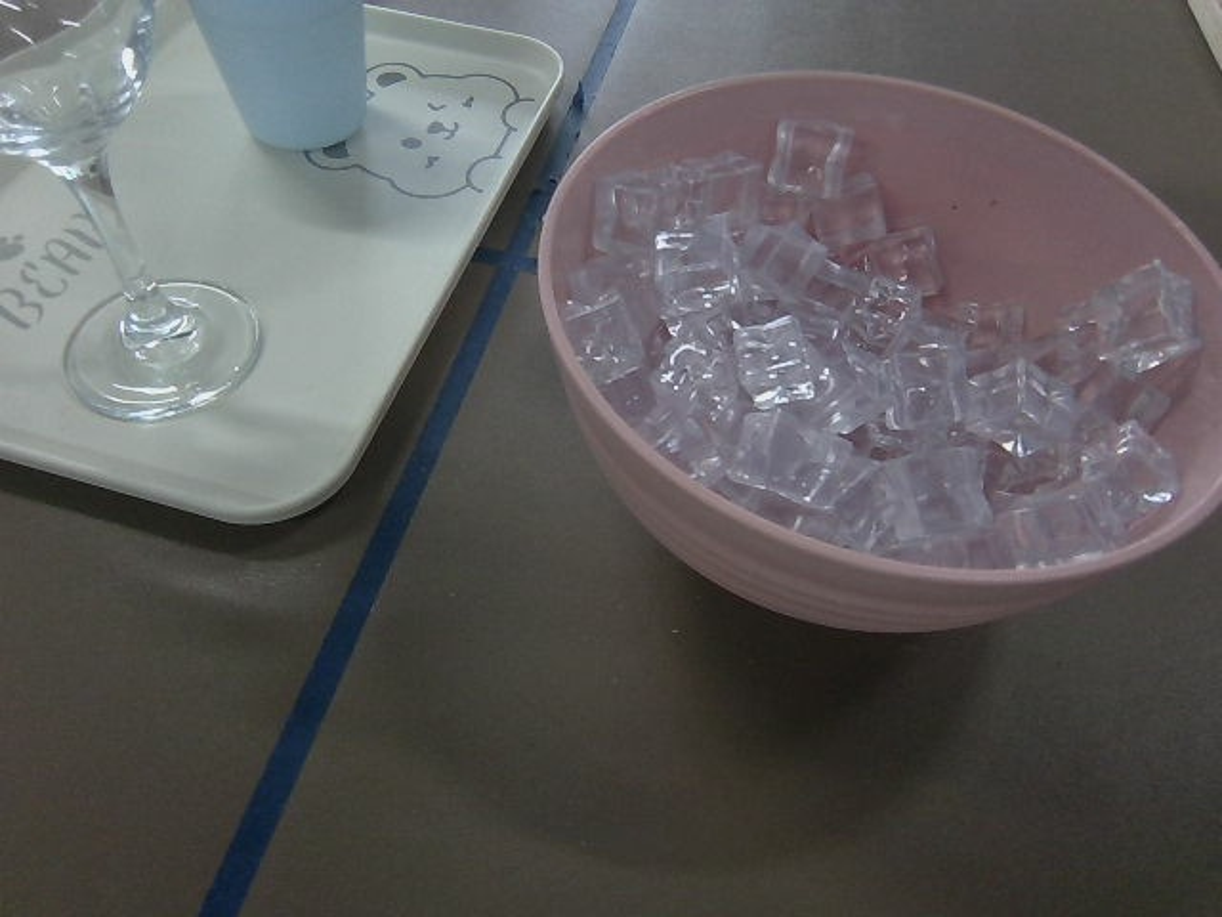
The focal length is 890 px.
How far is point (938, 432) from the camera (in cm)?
27.0
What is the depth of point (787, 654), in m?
0.28
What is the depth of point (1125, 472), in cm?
24.1
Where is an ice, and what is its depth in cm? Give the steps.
Location: (812, 148)
Edges: (802, 194), (817, 121)
Size in the image = √((817 − 802)² + (194 − 121)²) = 75 px
Real size ≈ 2.6 cm
Depth = focal length × real size ÷ size in the image = 890 × 2.6 ÷ 75 = 30.9 cm
